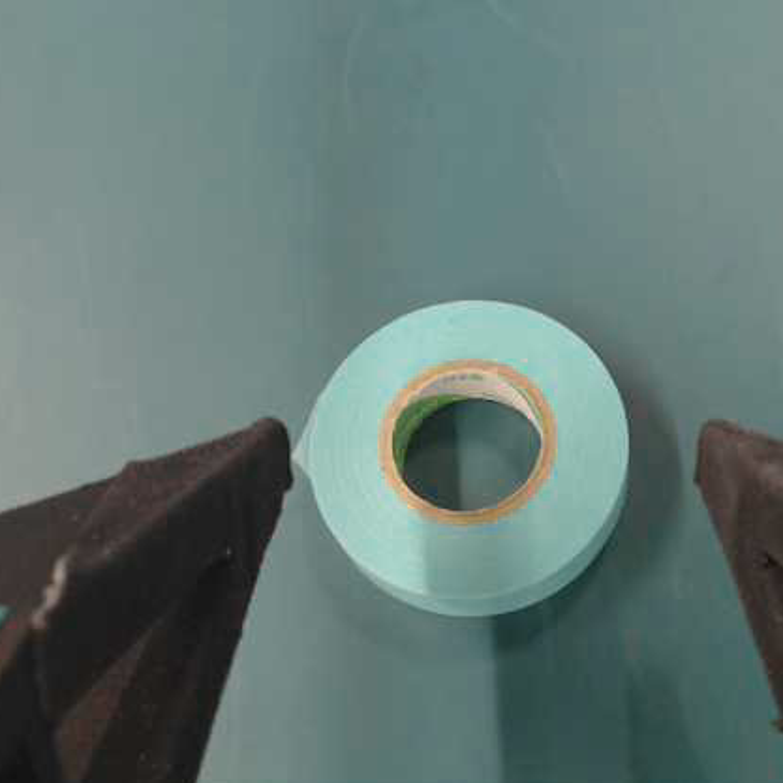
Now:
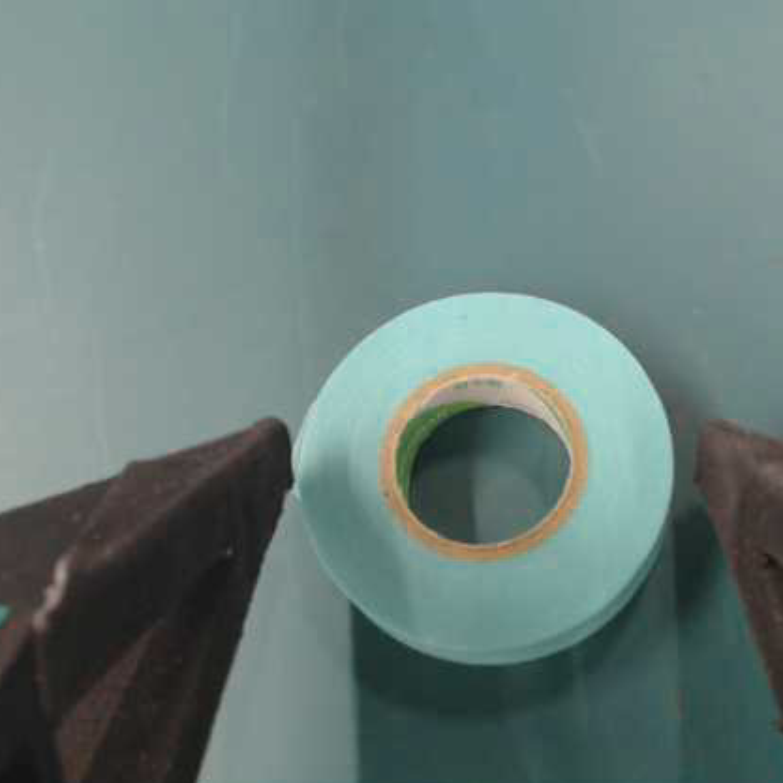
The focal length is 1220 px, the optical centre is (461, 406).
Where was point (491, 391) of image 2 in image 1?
[474, 384]
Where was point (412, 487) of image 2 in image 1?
[405, 463]
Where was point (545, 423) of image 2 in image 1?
[520, 411]
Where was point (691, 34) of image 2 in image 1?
[650, 83]
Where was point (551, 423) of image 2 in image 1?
[525, 411]
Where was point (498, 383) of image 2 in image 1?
[480, 378]
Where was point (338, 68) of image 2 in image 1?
[344, 107]
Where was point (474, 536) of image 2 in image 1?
[459, 504]
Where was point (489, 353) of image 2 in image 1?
[473, 351]
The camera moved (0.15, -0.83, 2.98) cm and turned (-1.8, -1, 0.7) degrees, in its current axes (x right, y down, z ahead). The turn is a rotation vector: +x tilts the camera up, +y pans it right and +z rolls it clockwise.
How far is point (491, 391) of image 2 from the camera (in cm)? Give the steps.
Same point in image 1: (474, 384)
Lens distortion: small
Without the rotation = (474, 384) rotated by (1.8, 1, -0.7) degrees = (495, 345)
Parallax in y = 345 − 391 = -46 px
Pixels from centre = 345 − 406 = -61 px
Depth = (focal length × move down − pixels from centre × move ahead) / parallax = (1220 × (-0.83) − (-61) × 2.98) / (-46) = (-1012.6 − (-181.78)) / (-46) = -830.82 / (-46) = 18.1 cm
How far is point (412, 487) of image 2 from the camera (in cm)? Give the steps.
Same point in image 1: (405, 463)
Lens distortion: small
Without the rotation = (405, 463) rotated by (1.8, 1, -0.7) degrees = (427, 425)
Parallax in y = 425 − 487 = -62 px
Pixels from centre = 425 − 406 = 19 px
Depth = (focal length × move down − pixels from centre × move ahead) / parallax = (1220 × (-0.83) − 19 × 2.98) / (-62) = (-1012.6 − 56.62) / (-62) = -1069.22 / (-62) = 17.2 cm
